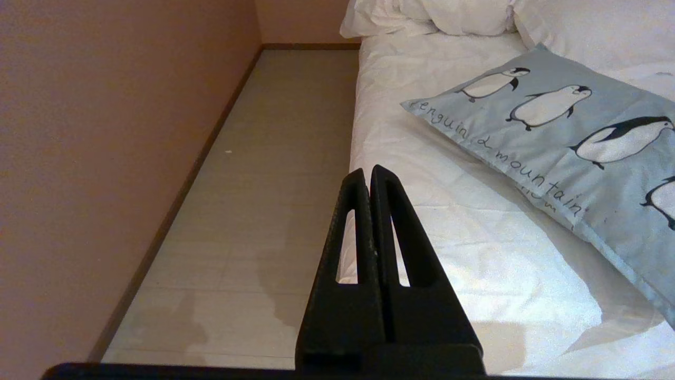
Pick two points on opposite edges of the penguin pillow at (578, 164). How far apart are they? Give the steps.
True size ≈ 24.0 cm
Edges: (542, 209), (640, 90)
Apparent size = √((640 − 542)² + (209 − 90)²) = 154 px
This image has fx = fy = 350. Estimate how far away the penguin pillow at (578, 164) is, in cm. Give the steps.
Depth = focal length × true size / apparent size = 350 × 24.0 / 154 = 54.5 cm
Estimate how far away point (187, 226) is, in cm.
130.8
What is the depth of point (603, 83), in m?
0.561
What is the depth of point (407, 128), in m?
0.744
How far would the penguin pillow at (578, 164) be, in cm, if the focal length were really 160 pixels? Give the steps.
Depth = focal length × true size / apparent size = 160 × 24.0 / 154 = 24.9 cm
